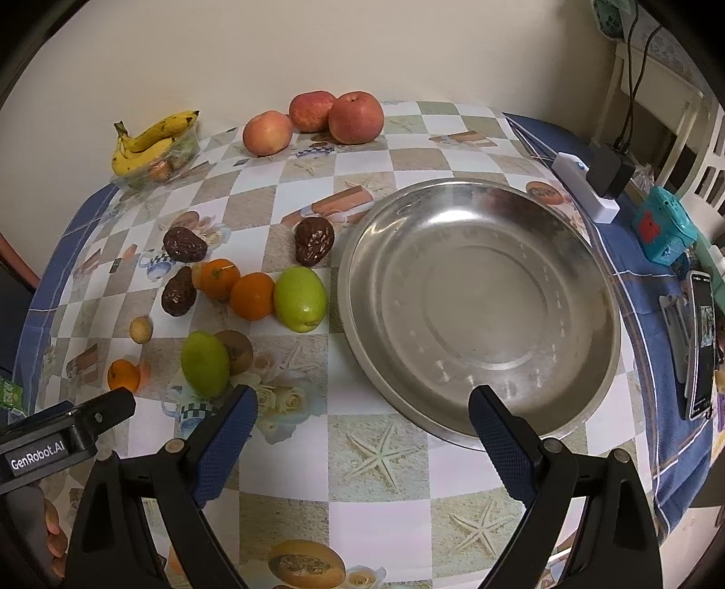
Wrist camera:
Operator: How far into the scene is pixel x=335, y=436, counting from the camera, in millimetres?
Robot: 174 mm
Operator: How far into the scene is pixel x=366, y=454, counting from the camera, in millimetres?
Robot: 167 mm
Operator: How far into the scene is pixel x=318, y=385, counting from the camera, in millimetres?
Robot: 191 mm
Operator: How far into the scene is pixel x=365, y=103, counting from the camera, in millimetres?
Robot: 284 mm
